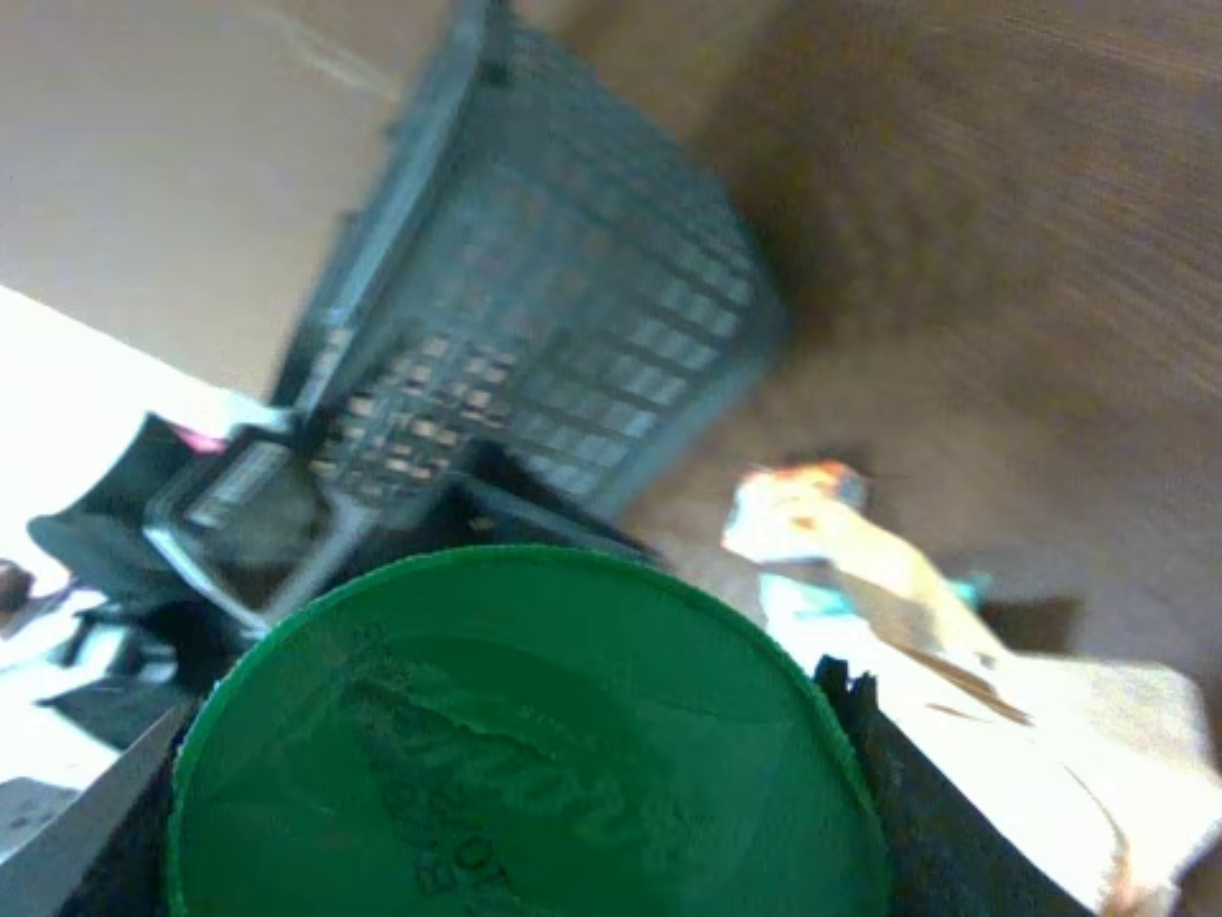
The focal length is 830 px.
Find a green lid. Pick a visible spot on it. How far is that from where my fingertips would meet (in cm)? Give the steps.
Where the fingertips would meet: pixel (505, 760), depth ≈ 9.5 cm
Green lid: pixel (518, 737), depth ≈ 7.7 cm
Forward = object depth - fingertip depth = 7.7 - 9.5 = -1.8 cm
Right of the fingertips ≈ 0.1 cm
Down from the fingertips ≈ -0.9 cm
Total distance = √(forward² + right² + down²) = √((-1.8)² + 0.1² + (-0.9)²) = 2.0 cm
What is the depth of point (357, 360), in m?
0.538
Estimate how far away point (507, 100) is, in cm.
46.6
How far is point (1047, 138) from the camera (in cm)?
44.1
